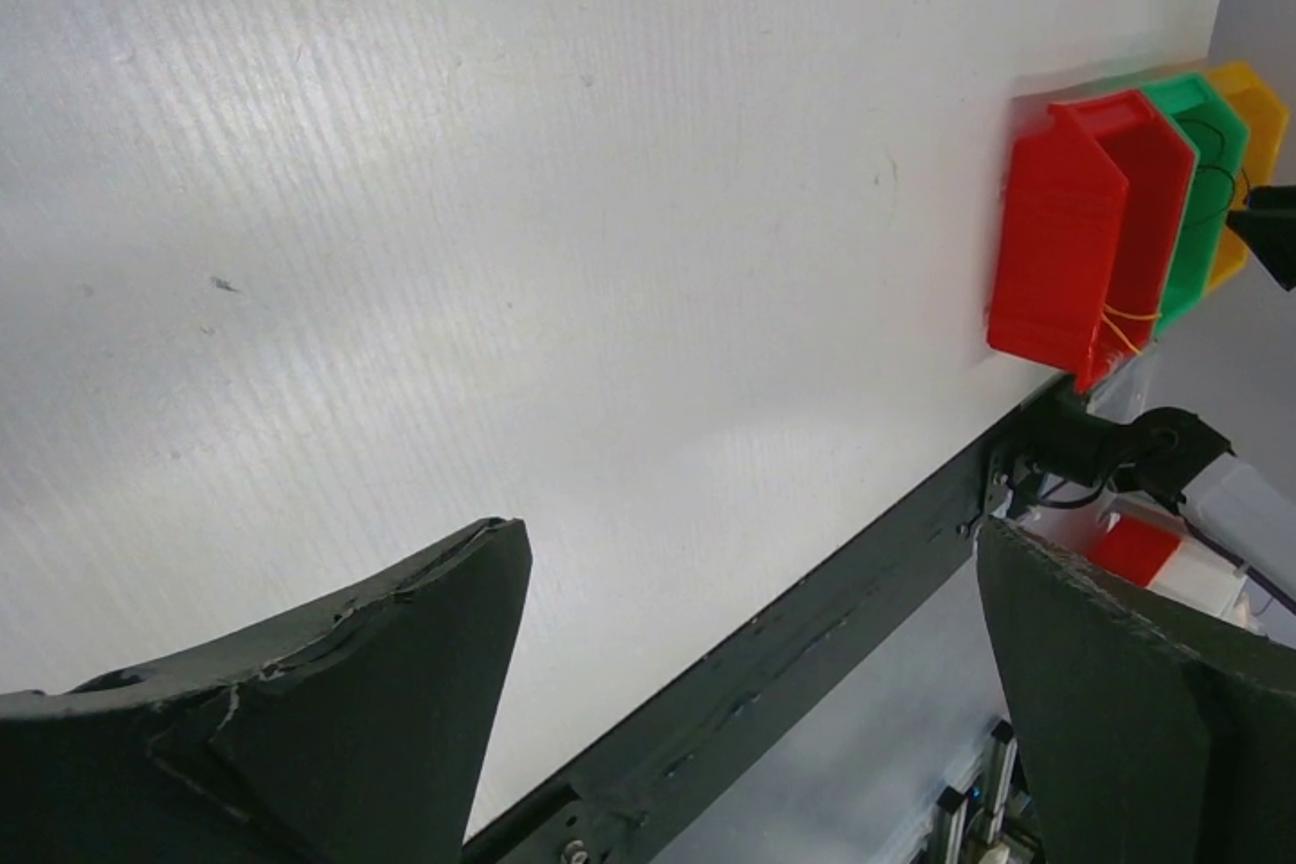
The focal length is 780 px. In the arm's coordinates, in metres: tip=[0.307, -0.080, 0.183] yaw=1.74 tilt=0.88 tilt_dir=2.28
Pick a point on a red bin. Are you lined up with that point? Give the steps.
Red bin: at (1098, 179)
Where the gripper would land if it went straight down: (383, 334)
Error right in the image ≈ 0.415 m
Error up in the image ≈ 0.013 m
Image right, in the arm's axes = (cos(yaw), sin(yaw)) = (cos(1.74), sin(1.74)) = (-0.168, 0.986)
Image up, in the arm's axes = (-sin(yaw), cos(yaw)) = (-0.986, -0.168)
Move = error right × image right + error up × image up = 0.415 × (-0.168, 0.986) + 0.013 × (-0.986, -0.168) = (-0.083, 0.407) m
Target = tip + move = (0.307, -0.080) + (-0.083, 0.407) = (0.224, 0.327) m
Length of the move = √((-0.083)² + 0.407²) = 0.415 m
Lined up (within 0.02 m)? 0.415 ≥ 0.02, so no
